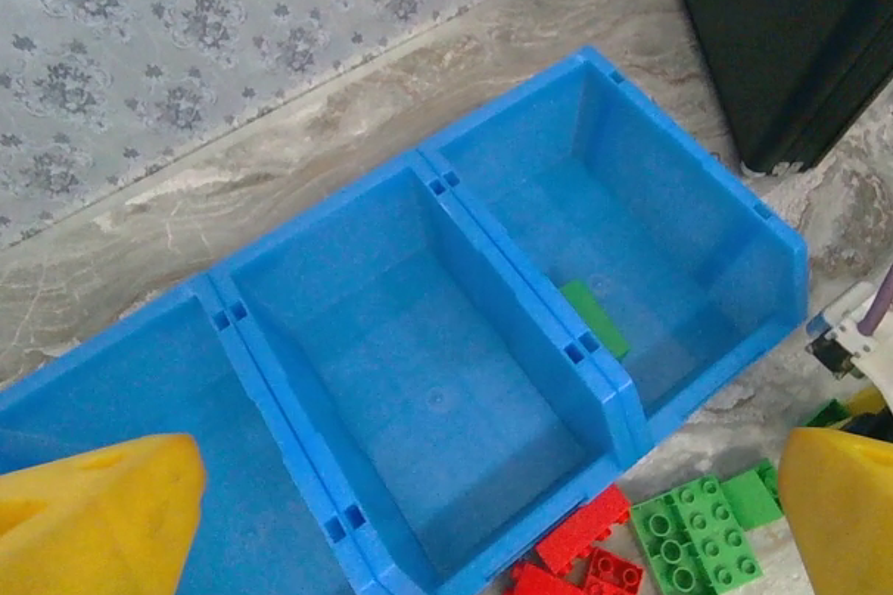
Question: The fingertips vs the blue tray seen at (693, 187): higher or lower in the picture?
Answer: Lower.

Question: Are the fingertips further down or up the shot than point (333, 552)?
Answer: Up.

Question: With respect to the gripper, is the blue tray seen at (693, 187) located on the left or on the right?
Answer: Right.

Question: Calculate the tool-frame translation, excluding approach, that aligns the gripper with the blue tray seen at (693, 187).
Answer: 14.2 centimetres to the right, 6.2 centimetres down.

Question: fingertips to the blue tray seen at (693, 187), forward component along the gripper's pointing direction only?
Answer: Approximately 30.7 centimetres.

